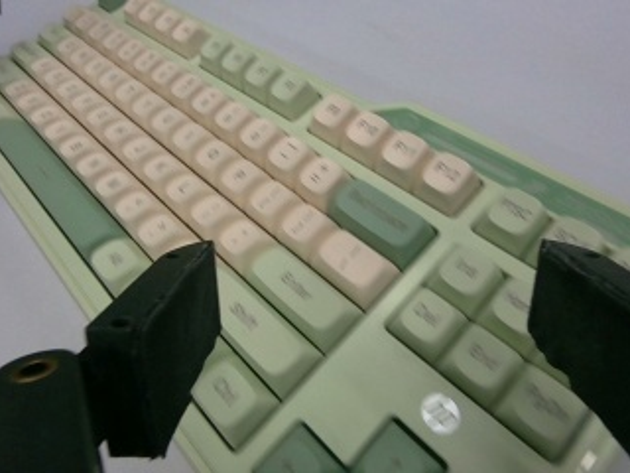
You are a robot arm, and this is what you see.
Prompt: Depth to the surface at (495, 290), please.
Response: Approximately 12.5 centimeters.

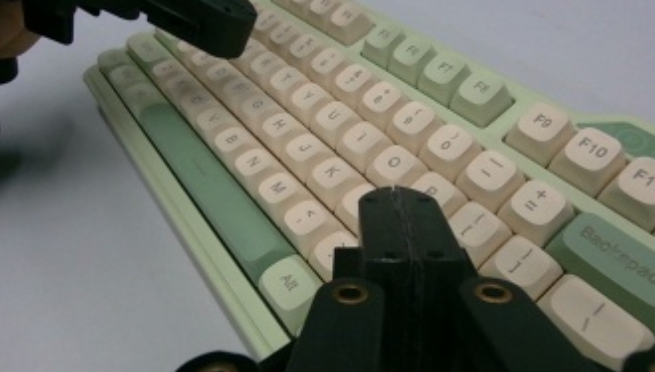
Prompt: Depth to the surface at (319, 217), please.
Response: Approximately 15.2 centimeters.

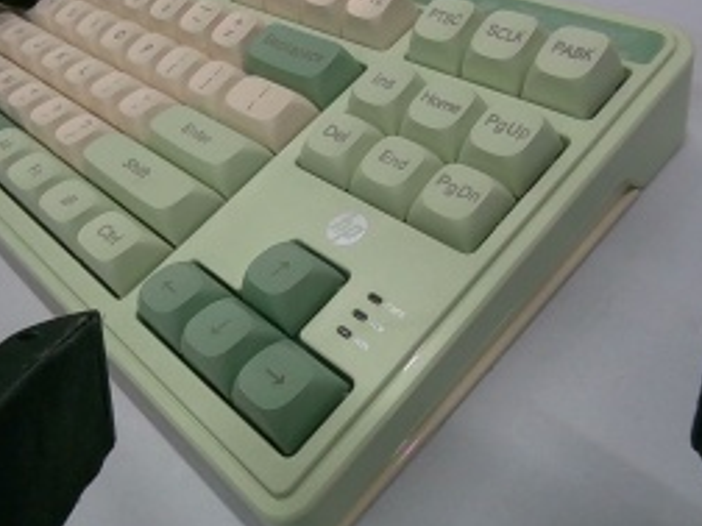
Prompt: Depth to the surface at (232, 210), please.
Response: Approximately 15.7 centimeters.

